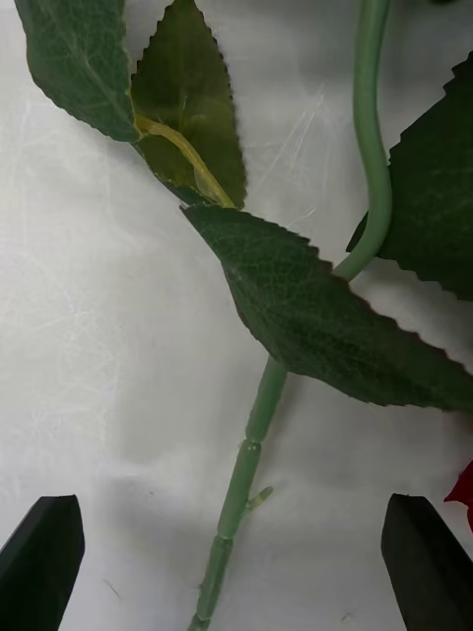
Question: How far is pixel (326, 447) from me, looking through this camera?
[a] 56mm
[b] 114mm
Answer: [b] 114mm

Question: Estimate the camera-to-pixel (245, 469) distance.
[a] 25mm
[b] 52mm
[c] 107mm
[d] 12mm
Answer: [c] 107mm

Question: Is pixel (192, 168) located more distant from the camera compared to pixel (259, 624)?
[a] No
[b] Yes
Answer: [a] No

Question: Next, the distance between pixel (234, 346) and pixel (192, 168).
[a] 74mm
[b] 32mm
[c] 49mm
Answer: [c] 49mm

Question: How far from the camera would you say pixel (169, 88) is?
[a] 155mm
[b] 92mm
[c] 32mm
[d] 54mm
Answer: [b] 92mm

